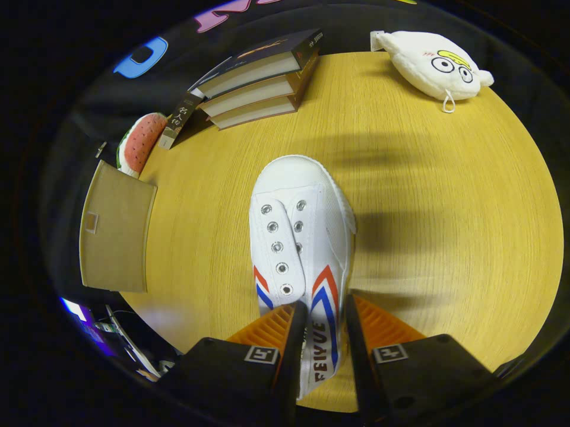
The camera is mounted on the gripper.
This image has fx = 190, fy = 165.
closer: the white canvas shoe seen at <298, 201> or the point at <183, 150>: The white canvas shoe seen at <298, 201>
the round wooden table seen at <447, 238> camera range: 123 mm
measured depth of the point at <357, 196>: 177 mm
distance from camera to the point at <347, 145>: 202 mm
